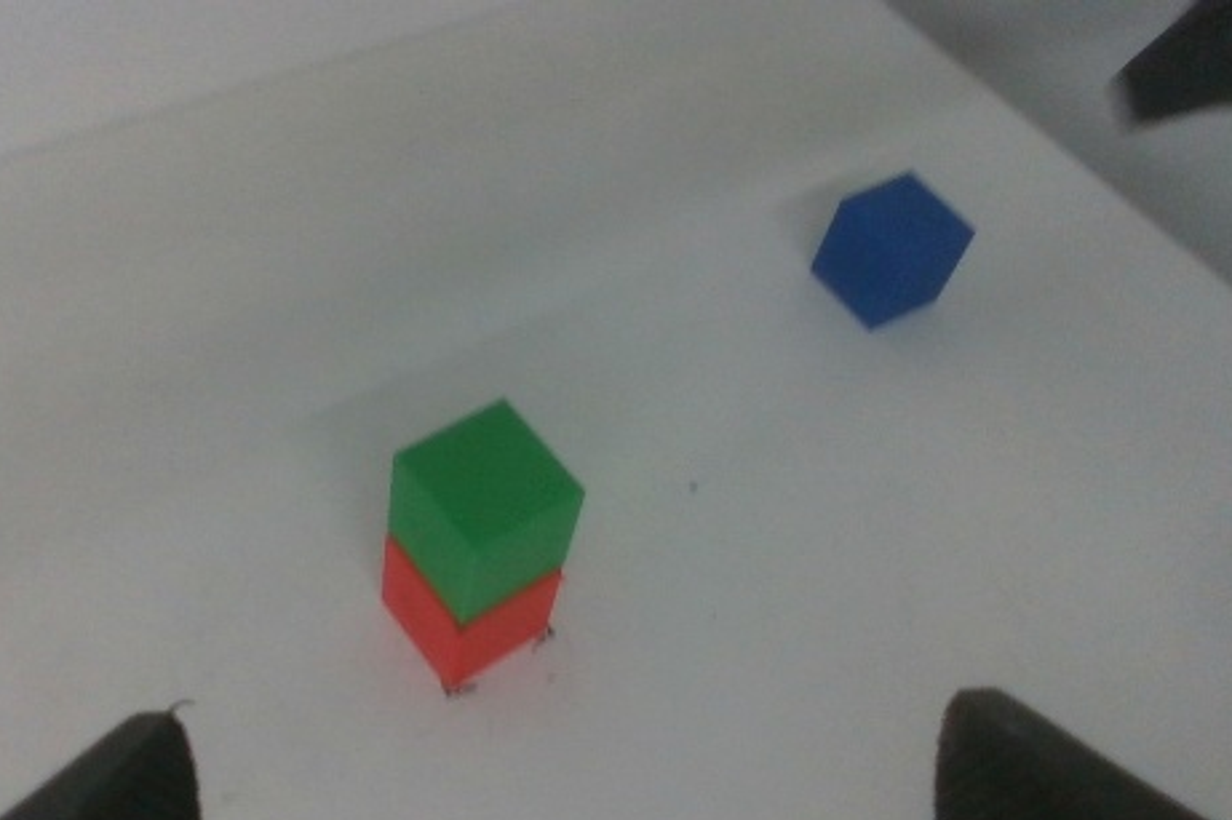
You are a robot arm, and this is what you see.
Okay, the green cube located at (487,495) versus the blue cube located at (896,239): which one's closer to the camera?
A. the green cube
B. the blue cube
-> A. the green cube
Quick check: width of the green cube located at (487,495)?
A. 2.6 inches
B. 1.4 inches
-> A. 2.6 inches
